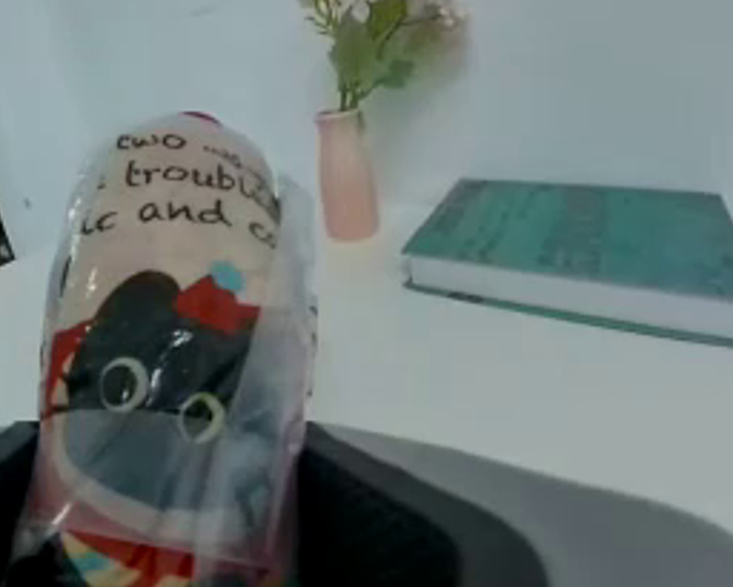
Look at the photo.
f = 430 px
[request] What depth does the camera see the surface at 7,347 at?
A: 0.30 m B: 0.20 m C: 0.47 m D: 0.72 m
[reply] A
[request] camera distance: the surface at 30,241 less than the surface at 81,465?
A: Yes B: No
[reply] B
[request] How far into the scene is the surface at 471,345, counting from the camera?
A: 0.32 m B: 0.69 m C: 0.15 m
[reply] A
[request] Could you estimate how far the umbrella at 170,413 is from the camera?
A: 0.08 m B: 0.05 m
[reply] A
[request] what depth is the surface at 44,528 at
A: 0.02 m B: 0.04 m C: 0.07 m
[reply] C
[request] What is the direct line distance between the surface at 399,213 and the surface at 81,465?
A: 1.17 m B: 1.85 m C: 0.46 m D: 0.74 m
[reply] C
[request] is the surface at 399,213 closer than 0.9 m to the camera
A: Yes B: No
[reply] A
